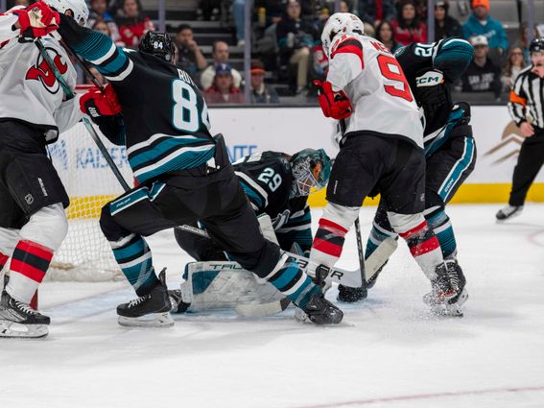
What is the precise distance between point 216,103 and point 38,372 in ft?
31.4

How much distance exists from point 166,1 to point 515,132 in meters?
2.79

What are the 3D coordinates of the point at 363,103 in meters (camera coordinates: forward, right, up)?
(8.15, 0.33, 0.36)

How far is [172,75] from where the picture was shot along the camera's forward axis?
753 centimetres

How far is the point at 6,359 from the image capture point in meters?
6.92

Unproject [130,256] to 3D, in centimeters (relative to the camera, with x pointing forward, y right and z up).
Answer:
(772, -49, -18)

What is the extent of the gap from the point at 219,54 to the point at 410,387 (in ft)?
33.5

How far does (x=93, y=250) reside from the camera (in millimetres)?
10270

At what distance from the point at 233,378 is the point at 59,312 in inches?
91.6

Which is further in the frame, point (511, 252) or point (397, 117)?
point (511, 252)

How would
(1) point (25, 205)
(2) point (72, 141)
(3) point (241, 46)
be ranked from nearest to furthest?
(1) point (25, 205), (2) point (72, 141), (3) point (241, 46)

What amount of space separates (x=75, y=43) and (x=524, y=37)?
10.6 m

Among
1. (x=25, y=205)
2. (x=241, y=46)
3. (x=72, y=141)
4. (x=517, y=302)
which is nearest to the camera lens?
(x=25, y=205)

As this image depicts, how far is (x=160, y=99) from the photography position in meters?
7.41

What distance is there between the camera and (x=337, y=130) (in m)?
9.29

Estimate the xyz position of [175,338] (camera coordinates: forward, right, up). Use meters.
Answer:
(7.62, -0.33, -0.45)

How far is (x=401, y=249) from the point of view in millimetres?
12181

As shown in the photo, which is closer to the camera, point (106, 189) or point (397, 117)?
point (397, 117)

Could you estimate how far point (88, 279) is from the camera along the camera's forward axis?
10114mm

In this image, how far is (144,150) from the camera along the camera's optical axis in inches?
294

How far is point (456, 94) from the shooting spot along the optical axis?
17.0m

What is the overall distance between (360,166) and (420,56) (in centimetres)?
97

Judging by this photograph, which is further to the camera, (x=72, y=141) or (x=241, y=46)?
(x=241, y=46)
